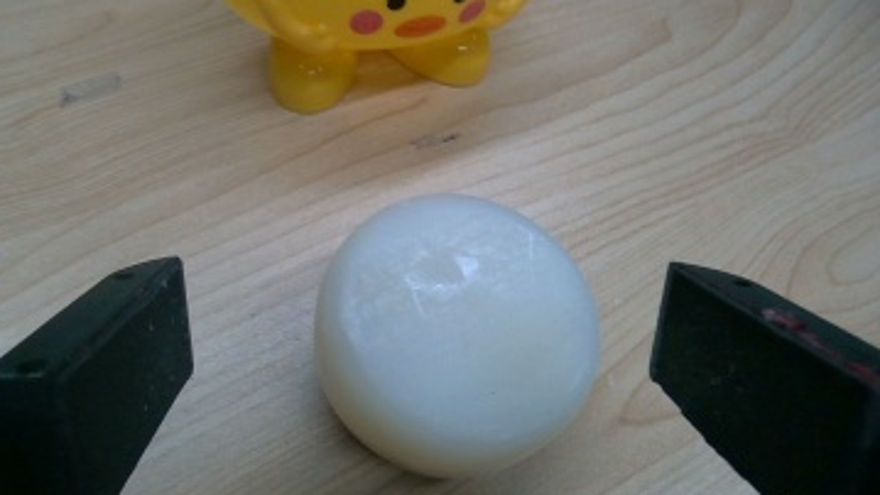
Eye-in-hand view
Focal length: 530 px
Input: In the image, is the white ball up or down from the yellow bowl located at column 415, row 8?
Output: Down
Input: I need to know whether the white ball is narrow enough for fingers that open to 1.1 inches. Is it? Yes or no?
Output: No
